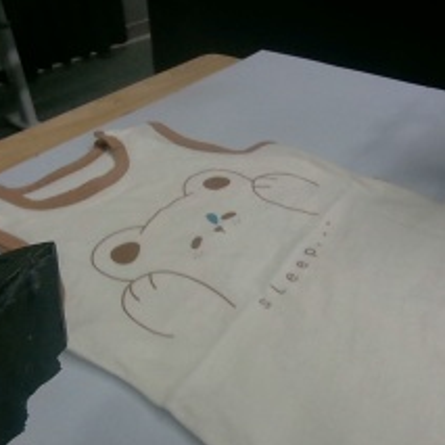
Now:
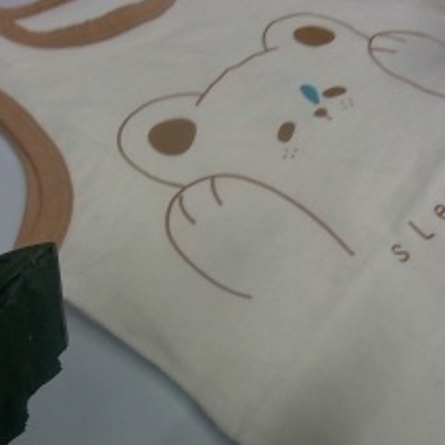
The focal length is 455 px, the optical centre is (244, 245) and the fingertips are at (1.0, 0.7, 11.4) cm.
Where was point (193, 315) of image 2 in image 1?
[138, 348]
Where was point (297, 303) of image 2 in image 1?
[200, 336]
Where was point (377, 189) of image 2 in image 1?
[251, 269]
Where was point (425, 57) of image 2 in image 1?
[288, 187]
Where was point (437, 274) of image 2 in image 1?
[286, 312]
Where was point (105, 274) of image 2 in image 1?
[85, 331]
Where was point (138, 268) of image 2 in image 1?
[105, 327]
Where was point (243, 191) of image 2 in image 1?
[169, 279]
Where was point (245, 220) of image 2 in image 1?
[170, 295]
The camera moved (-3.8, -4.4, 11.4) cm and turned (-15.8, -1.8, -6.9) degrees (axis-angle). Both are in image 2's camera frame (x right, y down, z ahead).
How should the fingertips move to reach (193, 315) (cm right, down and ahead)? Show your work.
In image 1: (138, 348)
Lens distortion: small
Without the rotation = (138, 348) rotated by (15.8, 1.8, 6.9) degrees = (151, 209)
Parallax in y = 209 - 315 = -106 px
Pixels from centre = 209 - 245 = -36 px
Depth = (focal length · move down - pixels from centre · move ahead) / parallax = (455 · (-4.4) - (-36) · 11.4) / (-106) = (-2002 - (-410.4)) / (-106) = -1591.6 / (-106) = 15.0 cm
Right of the camera = (x - centre x) · depth / focal length = (193 - 244) · 15.0 / 455 = -1.7 cm
Down from the camera = (y - centre y) · depth / focal length = (315 - 245) · 15.0 / 455 = 2.3 cm
From the fingertips = (right, down, depth) - fingertips = (-1.7, 2.3, 15.0) - (1.0, 0.7, 11.4) = (-2.7, 1.6, 3.6) cm
Between the fingers? no
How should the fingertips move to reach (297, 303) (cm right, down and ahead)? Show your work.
In image 1: (200, 336)
Lens distortion: small
Without the rotation = (200, 336) rotated by (15.8, 1.8, 6.9) degrees = (212, 205)
Parallax in y = 205 - 303 = -98 px
Pixels from centre = 205 - 245 = -40 px
Depth = (focal length · move down - pixels from centre · move ahead) / parallax = (455 · (-4.4) - (-40) · 11.4) / (-98) = (-2002 - (-456)) / (-98) = -1546 / (-98) = 15.8 cm
Right of the camera = (x - centre x) · depth / focal length = (297 - 244) · 15.8 / 455 = 1.8 cm
Down from the camera = (y - centre y) · depth / focal length = (303 - 245) · 15.8 / 455 = 2.0 cm
From the fingertips = (right, down, depth) - fingertips = (1.8, 2.0, 15.8) - (1.0, 0.7, 11.4) = (0.8, 1.3, 4.4) cm
Between the fingers? no
